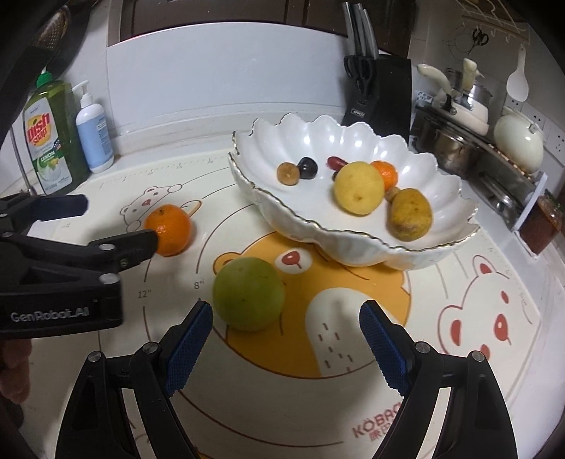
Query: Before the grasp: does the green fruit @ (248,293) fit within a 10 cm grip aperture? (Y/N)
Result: Y
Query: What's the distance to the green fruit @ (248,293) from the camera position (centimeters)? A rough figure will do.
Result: 12 cm
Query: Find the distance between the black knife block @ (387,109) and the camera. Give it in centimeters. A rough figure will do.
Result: 35 cm
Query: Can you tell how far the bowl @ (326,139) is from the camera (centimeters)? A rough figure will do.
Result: 31 cm
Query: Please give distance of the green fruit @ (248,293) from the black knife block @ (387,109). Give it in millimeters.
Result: 448 mm
